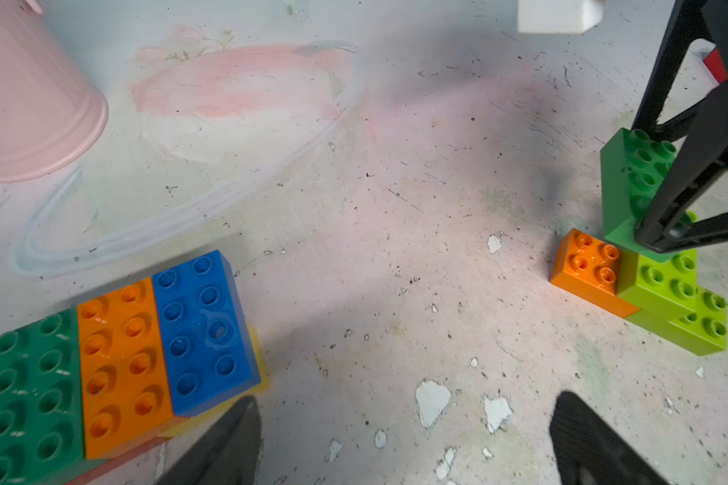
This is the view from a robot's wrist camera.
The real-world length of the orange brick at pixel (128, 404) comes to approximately 2.6 inches.
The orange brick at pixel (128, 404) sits 5.9 inches from the camera.
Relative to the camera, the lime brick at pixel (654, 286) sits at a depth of 7.6 inches.
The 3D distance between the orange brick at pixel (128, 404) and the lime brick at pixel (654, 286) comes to 10.1 inches.
